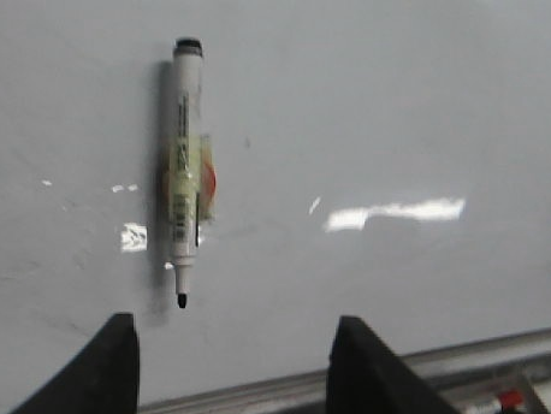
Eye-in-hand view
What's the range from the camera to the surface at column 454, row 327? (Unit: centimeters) around 40.1 centimeters
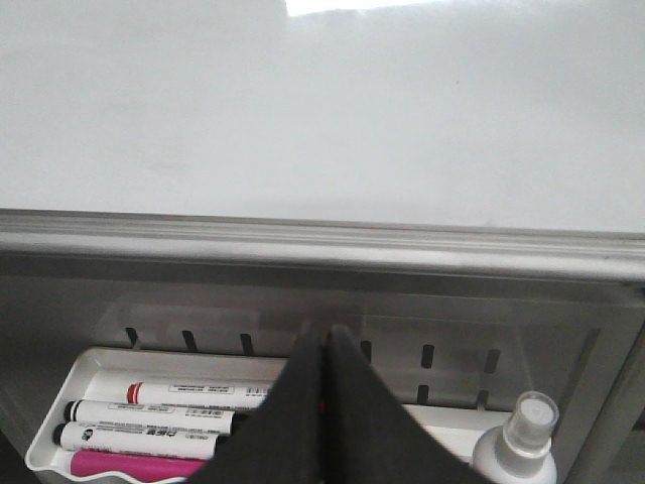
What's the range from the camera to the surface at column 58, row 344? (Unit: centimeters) around 34.0 centimeters
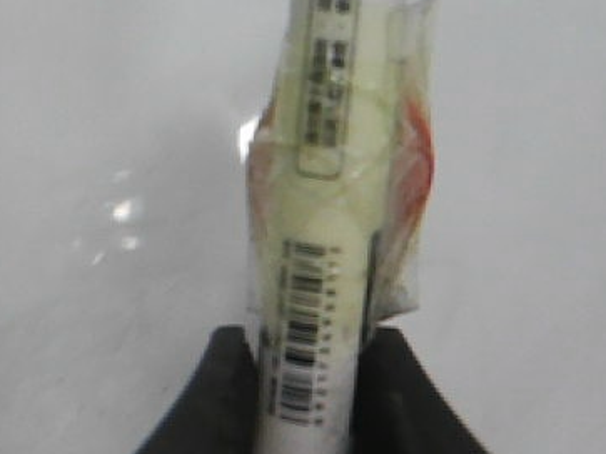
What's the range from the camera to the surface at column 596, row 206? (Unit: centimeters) around 20.8 centimeters
